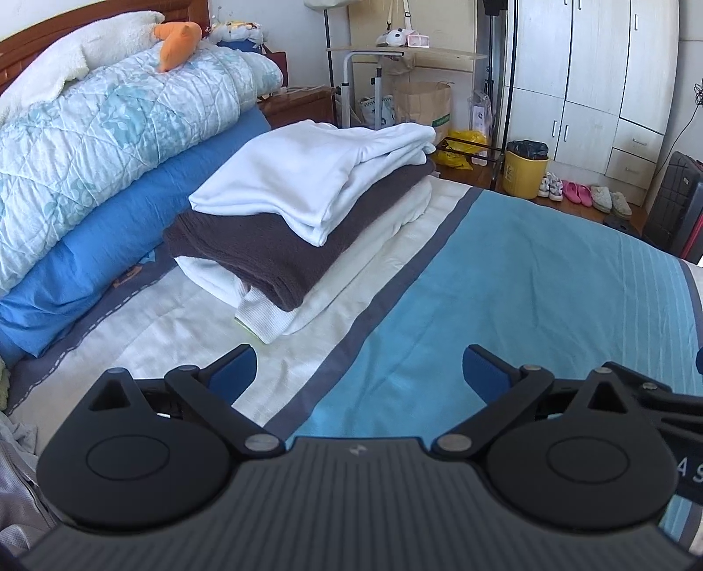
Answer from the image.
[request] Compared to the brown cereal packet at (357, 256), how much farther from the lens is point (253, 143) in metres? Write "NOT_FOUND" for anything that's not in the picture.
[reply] NOT_FOUND
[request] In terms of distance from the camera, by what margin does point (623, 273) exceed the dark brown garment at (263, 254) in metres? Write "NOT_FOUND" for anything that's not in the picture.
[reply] about 0.100 meters
